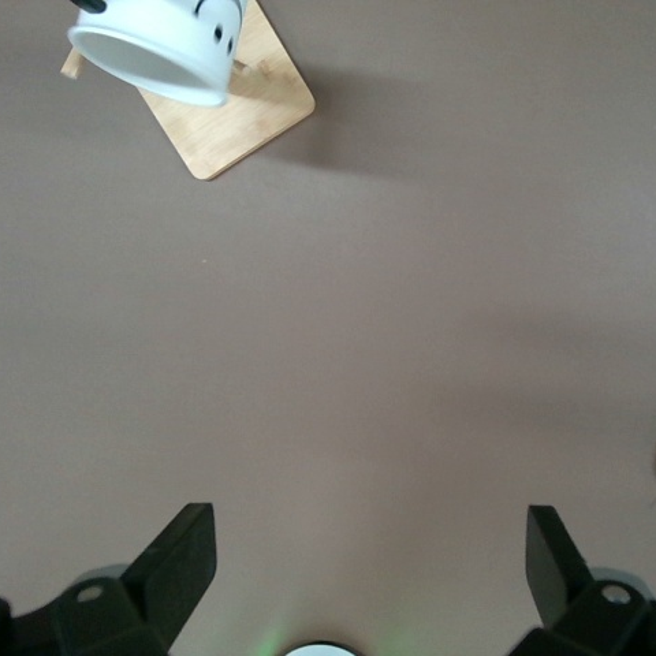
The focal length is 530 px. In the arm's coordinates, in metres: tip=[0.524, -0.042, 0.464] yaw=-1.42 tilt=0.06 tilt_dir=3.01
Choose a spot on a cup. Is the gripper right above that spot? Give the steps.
Cup: pixel (153, 49)
Going straight down, the gripper lands at: (403, 328)
Error right in the picture ≈ -0.136 m
Error up in the picture ≈ 0.209 m
Picture right, in the arm's axes = (cos(yaw), sin(yaw)) = (cos(-1.42), sin(-1.42)) = (0.150, -0.989)
Picture up, in the arm's axes = (-sin(yaw), cos(yaw)) = (0.989, 0.150)
Move = error right * picture right + error up * picture up = -0.136 * (0.150, -0.989) + 0.209 * (0.989, 0.150) = (0.186, 0.166) m
New position = tip + move = (0.524, -0.042) + (0.186, 0.166) = (0.710, 0.124) m
Distance to move = sqrt(0.186^2 + 0.166^2) = 0.249 m
Lined up (within 0.02 m)? 0.249 >= 0.02, so no
